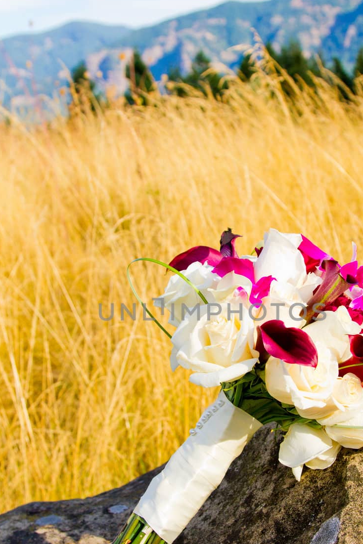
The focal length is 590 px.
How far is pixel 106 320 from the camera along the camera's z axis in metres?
2.92

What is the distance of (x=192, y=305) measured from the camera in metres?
1.10

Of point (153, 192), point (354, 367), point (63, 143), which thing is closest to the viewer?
point (354, 367)

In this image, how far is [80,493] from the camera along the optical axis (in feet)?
7.79

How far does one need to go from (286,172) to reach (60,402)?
2074 millimetres

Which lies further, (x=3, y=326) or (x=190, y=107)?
(x=190, y=107)

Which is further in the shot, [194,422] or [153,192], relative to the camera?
[153,192]

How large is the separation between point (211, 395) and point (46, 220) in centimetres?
245

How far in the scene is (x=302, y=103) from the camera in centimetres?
498

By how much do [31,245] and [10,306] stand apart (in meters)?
0.53

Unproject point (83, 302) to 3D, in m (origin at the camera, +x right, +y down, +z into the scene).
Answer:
(-0.56, 0.18, 3.43)

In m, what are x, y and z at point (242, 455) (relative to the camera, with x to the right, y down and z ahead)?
(0.15, 0.45, 1.41)

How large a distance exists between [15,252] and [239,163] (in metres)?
1.43

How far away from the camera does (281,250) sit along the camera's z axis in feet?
3.43

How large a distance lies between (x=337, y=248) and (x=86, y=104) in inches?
151

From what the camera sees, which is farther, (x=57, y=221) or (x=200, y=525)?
(x=57, y=221)

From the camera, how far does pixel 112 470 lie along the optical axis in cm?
244

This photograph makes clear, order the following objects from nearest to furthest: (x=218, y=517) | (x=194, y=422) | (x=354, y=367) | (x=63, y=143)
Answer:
(x=354, y=367) → (x=218, y=517) → (x=194, y=422) → (x=63, y=143)

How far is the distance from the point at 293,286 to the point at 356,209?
274 centimetres

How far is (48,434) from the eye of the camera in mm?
2755

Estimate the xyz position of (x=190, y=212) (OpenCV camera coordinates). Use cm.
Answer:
(5, -31, 316)

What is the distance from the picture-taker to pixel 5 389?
2.86 meters

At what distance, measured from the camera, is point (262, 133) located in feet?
15.7
